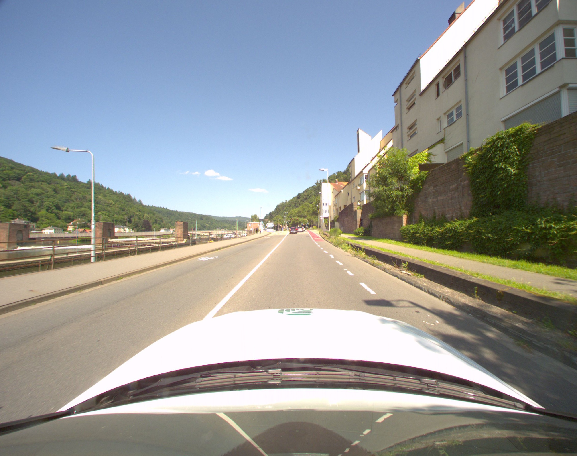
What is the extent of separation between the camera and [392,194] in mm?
15124

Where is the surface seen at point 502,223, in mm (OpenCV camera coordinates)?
(7638, -126, 7832)

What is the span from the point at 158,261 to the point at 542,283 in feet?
42.4

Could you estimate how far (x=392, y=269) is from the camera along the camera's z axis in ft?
24.0

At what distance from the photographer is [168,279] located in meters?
6.89

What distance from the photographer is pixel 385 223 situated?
18556 mm

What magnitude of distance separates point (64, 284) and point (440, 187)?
16824mm

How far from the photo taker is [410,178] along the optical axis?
1553 cm

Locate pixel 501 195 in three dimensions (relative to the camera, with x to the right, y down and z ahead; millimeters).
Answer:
(8337, -1236, 8604)

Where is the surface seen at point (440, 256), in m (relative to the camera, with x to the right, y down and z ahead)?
(6.02, 1.18, 8.80)

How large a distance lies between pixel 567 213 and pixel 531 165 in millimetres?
2178

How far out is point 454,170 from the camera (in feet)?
37.9

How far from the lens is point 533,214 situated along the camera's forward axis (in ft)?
25.0

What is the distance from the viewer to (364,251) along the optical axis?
1122 centimetres

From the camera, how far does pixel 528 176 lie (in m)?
7.85

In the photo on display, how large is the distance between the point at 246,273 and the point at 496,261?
26.7 ft

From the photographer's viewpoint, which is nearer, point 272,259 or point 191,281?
point 191,281

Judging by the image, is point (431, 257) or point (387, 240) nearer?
point (431, 257)

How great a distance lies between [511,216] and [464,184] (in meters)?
3.68

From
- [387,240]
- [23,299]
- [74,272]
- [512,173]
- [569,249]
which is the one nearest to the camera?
[23,299]

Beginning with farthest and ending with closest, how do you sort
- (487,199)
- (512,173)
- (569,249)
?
(487,199), (512,173), (569,249)

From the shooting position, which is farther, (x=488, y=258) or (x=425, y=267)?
(x=488, y=258)

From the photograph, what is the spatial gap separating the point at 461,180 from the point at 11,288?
678 inches
